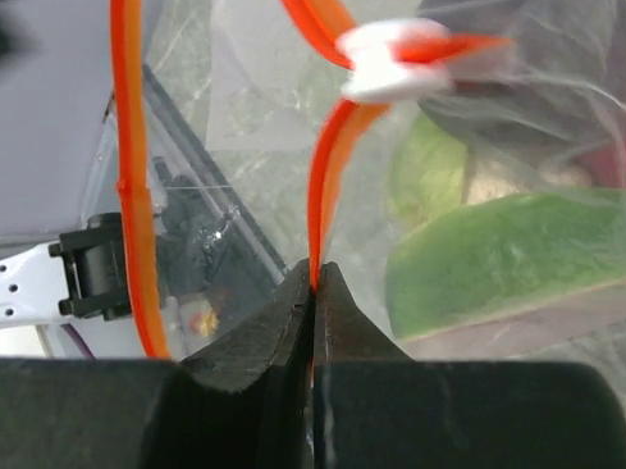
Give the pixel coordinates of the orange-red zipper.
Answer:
(323, 194)

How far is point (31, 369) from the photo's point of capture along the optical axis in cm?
3.5

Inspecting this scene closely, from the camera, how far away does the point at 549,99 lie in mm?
207

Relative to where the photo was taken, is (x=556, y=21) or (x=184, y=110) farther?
(x=184, y=110)

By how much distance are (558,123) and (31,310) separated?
38.6cm

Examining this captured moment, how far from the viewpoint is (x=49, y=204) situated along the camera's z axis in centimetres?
73.4

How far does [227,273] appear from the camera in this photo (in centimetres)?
51.0

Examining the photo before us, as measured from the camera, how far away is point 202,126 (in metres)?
0.534

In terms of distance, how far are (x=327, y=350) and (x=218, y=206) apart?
0.448m

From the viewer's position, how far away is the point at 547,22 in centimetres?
20.9

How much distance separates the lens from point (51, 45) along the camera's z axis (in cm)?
57.1

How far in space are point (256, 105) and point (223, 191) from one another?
0.096 metres

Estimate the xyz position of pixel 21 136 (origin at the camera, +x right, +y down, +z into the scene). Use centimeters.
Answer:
(-36.4, -12.3, 63.3)

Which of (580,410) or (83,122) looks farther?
(83,122)

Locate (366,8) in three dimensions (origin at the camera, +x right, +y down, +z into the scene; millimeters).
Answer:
(40, -169, 366)

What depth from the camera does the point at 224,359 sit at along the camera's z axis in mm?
79

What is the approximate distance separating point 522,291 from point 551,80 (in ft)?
0.303

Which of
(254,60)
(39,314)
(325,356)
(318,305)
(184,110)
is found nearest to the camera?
(325,356)
